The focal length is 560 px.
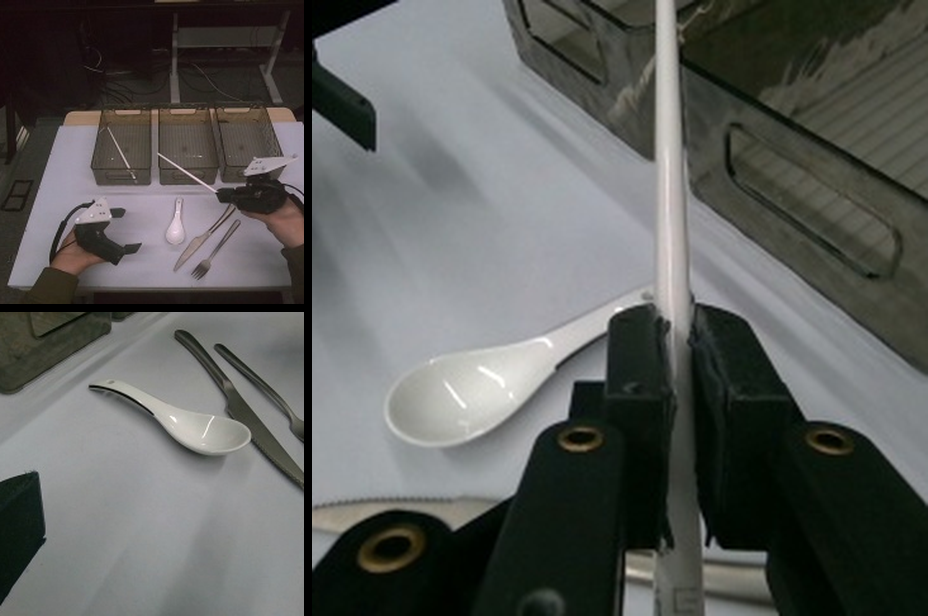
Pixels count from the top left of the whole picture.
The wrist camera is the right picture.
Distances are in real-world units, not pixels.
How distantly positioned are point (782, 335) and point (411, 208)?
215 mm

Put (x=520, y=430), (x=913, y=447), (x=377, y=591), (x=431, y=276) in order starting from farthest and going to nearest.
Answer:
1. (x=431, y=276)
2. (x=520, y=430)
3. (x=913, y=447)
4. (x=377, y=591)

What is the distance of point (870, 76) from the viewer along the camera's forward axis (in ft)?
1.04

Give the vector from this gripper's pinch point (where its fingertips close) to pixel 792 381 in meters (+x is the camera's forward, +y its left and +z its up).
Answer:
(0.108, -0.060, -0.022)

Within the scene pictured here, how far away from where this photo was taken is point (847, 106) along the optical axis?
0.30 m

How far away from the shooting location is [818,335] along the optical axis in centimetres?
23.0

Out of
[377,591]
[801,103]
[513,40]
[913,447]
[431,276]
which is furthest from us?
[513,40]

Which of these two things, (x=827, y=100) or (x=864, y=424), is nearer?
(x=864, y=424)

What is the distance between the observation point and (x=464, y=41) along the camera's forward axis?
1.339 ft

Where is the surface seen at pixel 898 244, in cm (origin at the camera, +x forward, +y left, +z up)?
(18.4, -9.2, 2.1)

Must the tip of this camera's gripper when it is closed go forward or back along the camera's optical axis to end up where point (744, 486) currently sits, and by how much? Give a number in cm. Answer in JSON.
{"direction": "back", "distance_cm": 4.0}

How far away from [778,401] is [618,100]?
0.26 meters

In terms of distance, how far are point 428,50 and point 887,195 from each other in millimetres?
361

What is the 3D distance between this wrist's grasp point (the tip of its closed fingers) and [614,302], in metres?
0.13

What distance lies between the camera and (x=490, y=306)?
0.875ft

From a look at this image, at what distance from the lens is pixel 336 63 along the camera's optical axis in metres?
0.42

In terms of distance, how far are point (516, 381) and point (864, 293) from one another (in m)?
0.14

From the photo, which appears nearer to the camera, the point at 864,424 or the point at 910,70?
the point at 864,424

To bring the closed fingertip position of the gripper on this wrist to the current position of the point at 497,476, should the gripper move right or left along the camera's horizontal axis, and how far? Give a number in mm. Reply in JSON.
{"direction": "left", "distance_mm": 56}

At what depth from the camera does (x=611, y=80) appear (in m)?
0.28

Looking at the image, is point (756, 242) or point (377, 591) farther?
point (756, 242)

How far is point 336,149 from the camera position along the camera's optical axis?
14.14 inches

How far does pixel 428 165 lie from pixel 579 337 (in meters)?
0.17

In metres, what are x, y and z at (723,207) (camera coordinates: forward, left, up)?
(0.265, -0.049, 0.048)

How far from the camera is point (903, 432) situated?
203mm

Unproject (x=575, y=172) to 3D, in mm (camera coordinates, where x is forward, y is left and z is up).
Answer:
(310, 25, 75)

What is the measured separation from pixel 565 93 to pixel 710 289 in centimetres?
17.3
